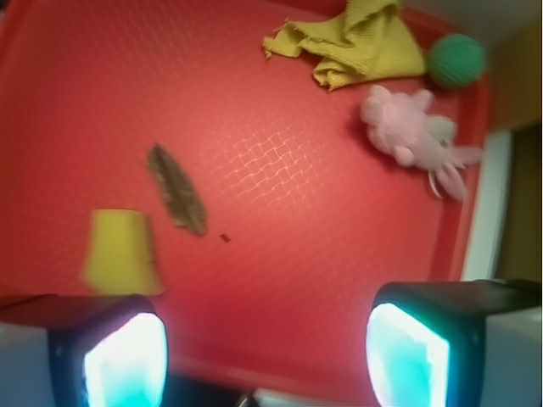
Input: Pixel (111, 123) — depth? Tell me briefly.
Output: Relative to the camera, pixel (111, 123) sits at a depth of 19.8 centimetres.
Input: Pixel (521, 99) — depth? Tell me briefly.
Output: Relative to the camera, pixel (521, 99) sits at a depth of 17.1 centimetres.
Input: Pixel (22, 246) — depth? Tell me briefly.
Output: Relative to the camera, pixel (22, 246) sits at a depth of 19.1 centimetres.
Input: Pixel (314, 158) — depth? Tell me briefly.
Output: Relative to the camera, pixel (314, 158) sits at a depth of 20.7 centimetres.
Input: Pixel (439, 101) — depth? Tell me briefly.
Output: Relative to the camera, pixel (439, 101) sits at a depth of 21.1 centimetres.
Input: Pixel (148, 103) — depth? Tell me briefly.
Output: Relative to the camera, pixel (148, 103) sits at a depth of 20.0 centimetres.
